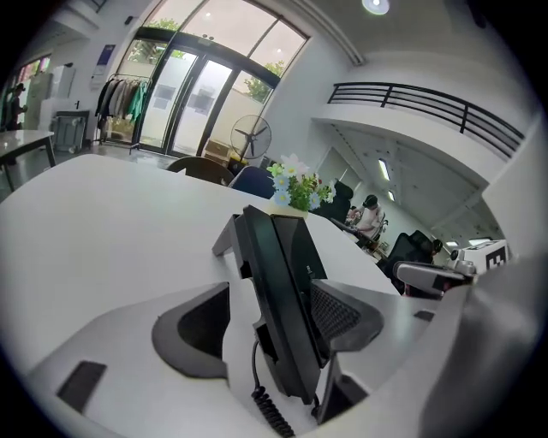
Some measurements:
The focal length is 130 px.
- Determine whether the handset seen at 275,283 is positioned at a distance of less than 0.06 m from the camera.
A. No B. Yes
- A
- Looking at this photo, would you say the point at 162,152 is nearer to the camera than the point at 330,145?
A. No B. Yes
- B
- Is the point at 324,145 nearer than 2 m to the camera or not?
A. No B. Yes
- A
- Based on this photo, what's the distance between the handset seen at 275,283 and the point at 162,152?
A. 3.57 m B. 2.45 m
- A
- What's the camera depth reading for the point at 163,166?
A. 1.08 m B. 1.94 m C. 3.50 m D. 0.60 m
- B
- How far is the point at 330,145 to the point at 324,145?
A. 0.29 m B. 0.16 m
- A
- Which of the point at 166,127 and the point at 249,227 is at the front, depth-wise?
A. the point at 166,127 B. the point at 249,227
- B
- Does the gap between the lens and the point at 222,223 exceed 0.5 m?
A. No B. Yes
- A
